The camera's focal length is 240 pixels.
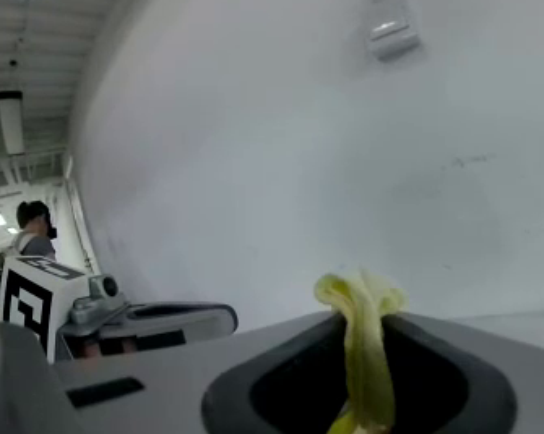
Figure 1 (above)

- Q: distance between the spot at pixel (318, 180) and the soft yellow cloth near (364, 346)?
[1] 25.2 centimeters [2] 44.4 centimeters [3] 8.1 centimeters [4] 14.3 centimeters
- [2]
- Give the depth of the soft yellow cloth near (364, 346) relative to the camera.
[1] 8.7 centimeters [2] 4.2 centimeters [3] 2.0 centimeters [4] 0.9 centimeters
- [1]
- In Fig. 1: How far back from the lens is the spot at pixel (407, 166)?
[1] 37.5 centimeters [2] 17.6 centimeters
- [1]
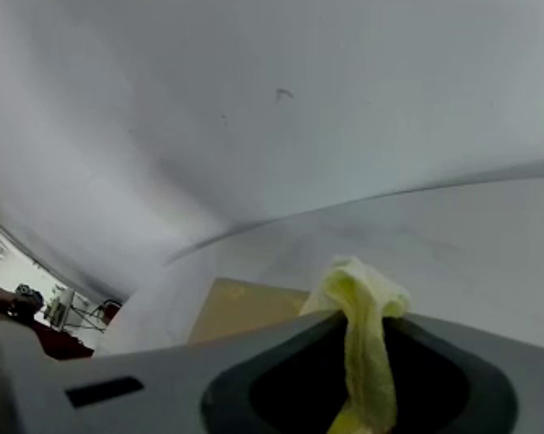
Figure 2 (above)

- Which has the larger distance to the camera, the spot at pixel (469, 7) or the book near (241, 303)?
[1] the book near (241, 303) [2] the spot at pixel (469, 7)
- [1]
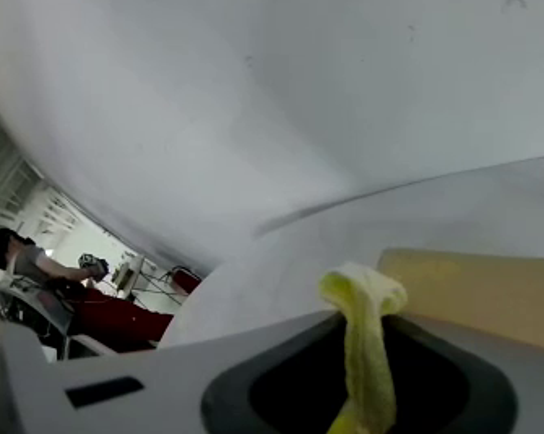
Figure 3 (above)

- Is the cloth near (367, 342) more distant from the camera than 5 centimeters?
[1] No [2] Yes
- [2]
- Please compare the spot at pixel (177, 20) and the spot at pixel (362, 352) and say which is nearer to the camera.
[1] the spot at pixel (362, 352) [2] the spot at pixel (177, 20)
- [1]
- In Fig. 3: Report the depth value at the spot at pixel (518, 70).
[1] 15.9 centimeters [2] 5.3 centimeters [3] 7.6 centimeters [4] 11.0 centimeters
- [3]
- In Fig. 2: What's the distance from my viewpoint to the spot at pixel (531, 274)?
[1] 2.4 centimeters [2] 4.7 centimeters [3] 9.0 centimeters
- [3]
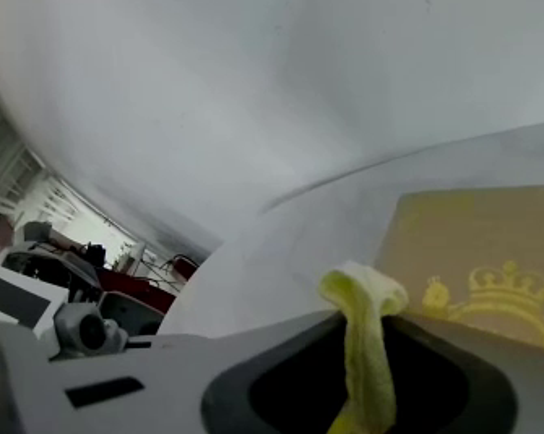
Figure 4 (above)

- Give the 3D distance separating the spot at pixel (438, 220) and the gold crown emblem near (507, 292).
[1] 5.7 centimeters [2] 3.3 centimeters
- [1]
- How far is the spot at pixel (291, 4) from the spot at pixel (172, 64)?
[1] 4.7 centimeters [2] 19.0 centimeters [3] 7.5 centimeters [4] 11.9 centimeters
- [2]
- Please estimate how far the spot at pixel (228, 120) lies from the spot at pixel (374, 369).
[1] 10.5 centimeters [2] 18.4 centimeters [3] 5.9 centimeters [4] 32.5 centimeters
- [4]
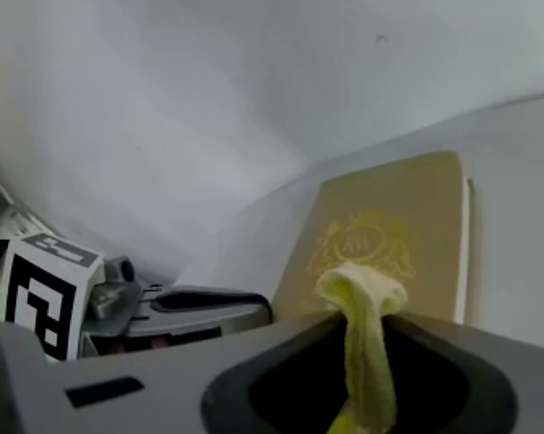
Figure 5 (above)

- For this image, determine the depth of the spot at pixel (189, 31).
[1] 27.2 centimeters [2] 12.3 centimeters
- [1]
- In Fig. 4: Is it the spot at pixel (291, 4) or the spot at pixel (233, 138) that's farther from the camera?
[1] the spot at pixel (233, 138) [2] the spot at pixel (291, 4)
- [1]
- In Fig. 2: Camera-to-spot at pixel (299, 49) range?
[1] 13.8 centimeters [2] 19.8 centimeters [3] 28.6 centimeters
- [1]
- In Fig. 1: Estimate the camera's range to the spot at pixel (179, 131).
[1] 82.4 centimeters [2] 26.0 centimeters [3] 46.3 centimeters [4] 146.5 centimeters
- [1]
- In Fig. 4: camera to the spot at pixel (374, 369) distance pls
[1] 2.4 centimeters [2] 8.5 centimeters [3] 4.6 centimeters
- [2]
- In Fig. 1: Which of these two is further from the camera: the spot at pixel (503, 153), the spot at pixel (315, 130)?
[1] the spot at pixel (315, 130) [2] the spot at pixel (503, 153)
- [1]
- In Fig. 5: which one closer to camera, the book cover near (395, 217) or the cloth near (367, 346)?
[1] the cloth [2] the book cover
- [1]
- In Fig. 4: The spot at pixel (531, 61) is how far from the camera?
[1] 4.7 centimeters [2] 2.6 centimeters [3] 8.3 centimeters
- [3]
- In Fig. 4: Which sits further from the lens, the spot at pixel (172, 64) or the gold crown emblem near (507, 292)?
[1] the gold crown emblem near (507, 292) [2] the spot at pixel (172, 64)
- [2]
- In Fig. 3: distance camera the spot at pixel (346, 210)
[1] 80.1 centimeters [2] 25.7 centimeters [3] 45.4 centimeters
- [2]
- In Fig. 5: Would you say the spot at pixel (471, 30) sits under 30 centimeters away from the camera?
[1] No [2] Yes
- [2]
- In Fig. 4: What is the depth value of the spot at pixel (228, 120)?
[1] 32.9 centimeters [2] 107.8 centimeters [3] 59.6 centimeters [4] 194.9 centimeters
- [1]
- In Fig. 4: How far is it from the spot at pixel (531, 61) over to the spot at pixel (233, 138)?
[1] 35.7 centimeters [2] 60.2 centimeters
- [1]
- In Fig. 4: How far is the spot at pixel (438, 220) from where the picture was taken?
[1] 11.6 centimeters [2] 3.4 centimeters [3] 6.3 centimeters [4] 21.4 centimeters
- [1]
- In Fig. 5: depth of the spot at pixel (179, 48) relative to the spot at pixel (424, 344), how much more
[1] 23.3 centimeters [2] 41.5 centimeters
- [1]
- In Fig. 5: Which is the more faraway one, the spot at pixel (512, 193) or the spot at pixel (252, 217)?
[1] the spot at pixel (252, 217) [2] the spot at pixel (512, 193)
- [1]
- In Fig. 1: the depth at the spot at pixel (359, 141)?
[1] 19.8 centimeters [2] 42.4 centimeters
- [2]
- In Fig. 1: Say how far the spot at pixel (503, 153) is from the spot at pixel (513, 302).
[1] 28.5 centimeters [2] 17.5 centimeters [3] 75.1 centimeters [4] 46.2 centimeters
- [1]
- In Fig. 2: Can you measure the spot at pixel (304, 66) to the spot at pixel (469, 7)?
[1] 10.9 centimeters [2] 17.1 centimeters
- [1]
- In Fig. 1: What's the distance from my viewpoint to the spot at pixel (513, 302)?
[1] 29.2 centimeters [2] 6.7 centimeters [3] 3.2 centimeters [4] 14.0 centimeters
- [1]
